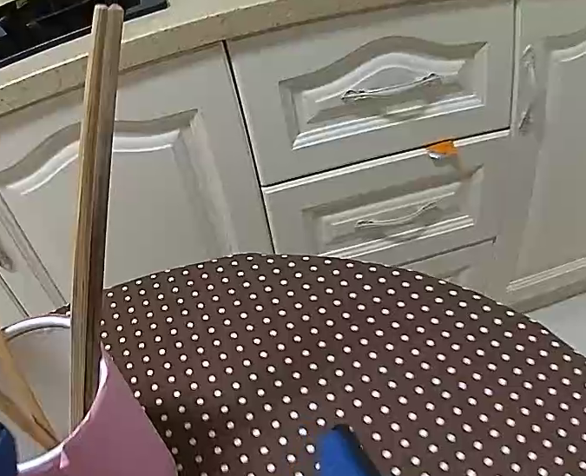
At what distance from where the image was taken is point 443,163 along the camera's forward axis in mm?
787

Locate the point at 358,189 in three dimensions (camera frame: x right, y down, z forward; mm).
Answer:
(97, -70, 778)

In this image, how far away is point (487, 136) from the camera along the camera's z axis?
0.77 meters

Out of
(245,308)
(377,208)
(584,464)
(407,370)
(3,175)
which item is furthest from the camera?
(377,208)

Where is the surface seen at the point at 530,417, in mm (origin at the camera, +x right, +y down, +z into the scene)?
(140, 95, 272)

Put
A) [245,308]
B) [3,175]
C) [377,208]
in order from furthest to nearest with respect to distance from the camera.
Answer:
[377,208] → [3,175] → [245,308]

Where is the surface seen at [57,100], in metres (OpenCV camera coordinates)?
(-0.265, -0.167, 0.567)

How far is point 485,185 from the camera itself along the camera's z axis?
0.84 m

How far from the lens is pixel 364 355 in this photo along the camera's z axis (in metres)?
0.32

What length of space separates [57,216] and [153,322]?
1.288 feet

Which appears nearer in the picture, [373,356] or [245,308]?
[373,356]

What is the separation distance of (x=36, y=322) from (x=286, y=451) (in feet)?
0.49

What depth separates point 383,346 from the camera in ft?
1.05

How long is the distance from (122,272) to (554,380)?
0.63 meters

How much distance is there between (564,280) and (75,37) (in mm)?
1047

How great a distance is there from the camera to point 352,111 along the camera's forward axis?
0.69 m

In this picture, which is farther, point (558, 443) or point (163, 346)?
point (163, 346)

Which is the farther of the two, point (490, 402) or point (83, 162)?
point (490, 402)

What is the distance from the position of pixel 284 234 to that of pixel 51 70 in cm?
40.3

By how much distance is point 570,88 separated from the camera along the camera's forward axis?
2.468ft

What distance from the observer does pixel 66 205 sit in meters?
0.66

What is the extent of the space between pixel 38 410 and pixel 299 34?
20.33 inches

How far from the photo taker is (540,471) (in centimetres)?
24.8
